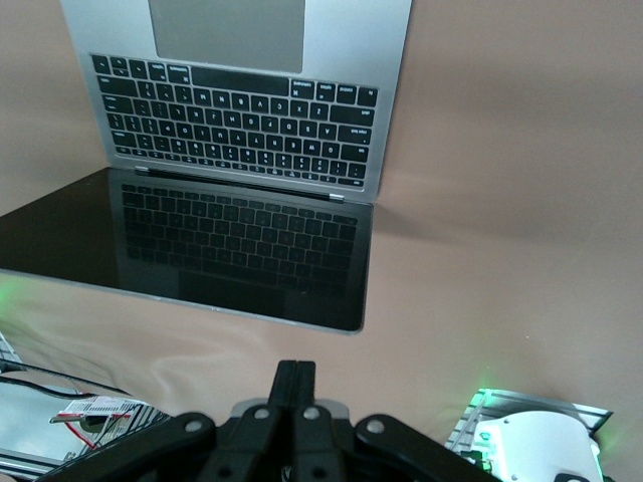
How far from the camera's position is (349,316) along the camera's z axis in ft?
0.82

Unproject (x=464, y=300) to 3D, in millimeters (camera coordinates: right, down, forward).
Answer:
(175, 72, 482)

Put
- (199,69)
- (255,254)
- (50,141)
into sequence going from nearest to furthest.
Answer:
(255,254)
(199,69)
(50,141)

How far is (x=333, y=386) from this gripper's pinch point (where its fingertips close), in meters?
0.49

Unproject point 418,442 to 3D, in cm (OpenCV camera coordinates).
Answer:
(2.5, 5.3, 10.2)

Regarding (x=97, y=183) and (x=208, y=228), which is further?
(x=97, y=183)

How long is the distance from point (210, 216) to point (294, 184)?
9.9 centimetres

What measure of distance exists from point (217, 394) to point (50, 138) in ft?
1.57

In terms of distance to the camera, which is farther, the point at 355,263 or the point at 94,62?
the point at 94,62

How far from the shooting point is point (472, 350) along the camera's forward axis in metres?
0.53

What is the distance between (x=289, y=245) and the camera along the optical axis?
32.4 centimetres

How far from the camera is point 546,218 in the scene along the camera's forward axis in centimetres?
40.2

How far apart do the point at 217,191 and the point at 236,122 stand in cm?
7.4

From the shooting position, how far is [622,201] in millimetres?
380

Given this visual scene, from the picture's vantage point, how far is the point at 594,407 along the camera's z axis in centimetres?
56.3

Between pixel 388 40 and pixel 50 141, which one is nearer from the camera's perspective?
pixel 388 40

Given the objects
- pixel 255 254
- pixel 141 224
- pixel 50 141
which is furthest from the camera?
pixel 50 141

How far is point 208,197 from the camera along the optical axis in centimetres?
38.9

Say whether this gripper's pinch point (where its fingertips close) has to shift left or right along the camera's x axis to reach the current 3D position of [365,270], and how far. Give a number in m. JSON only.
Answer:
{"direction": "right", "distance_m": 0.043}

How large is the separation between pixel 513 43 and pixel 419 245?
0.707 feet

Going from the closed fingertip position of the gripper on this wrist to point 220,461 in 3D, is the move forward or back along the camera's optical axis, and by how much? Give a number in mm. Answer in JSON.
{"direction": "back", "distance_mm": 75}

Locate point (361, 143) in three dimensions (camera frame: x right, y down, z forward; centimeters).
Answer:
(3.6, -9.6, 37.5)

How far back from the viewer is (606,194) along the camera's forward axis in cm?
37.8

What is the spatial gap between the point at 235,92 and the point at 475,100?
0.22 m

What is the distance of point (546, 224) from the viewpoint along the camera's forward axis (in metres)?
0.41

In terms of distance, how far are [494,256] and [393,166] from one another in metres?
0.16

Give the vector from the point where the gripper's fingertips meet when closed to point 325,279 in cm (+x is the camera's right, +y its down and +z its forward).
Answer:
(1.2, -3.3, 12.2)
